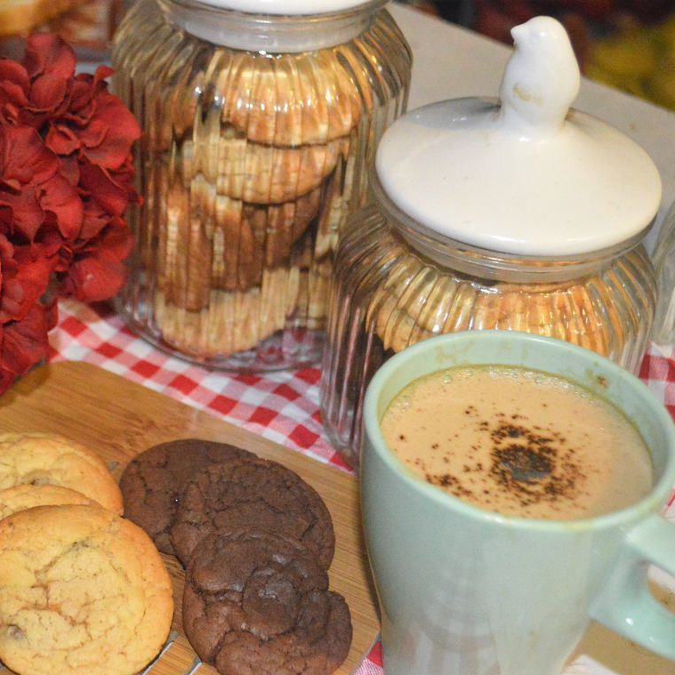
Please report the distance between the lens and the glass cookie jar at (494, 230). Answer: Relative to the camera, the glass cookie jar at (494, 230) sits at a depth of 54.0 cm.
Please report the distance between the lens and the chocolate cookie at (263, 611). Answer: Relative to the camera, the chocolate cookie at (263, 611) sits at a depth of 55.9 cm.
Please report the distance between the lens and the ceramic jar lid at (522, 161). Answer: Relative to the camera, the ceramic jar lid at (522, 161) sits at a depth of 55.7 cm.
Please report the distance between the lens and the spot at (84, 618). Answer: Relative to the camera, the spot at (84, 618) sits at a depth of 54.8 cm.
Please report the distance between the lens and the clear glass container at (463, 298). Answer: Relative to the camera, the clear glass container at (463, 298) sits at a depth of 58.1 cm.
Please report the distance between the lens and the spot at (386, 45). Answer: Relative to the camera, the spot at (386, 45) sits at a depth of 64.3 cm.
